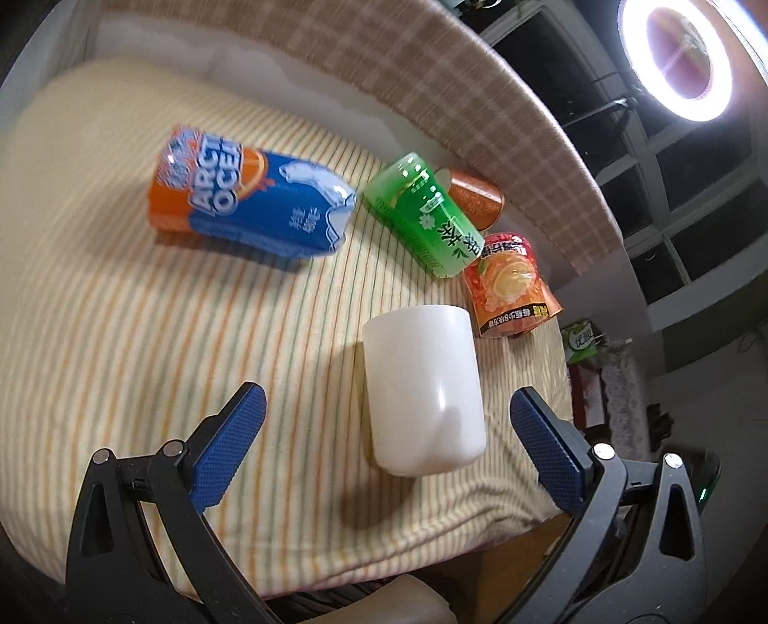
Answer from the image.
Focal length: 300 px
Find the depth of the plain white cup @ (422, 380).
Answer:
149 mm.
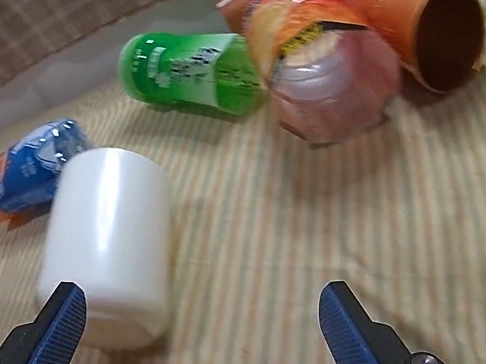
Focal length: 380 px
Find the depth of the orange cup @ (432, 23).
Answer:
203 mm.
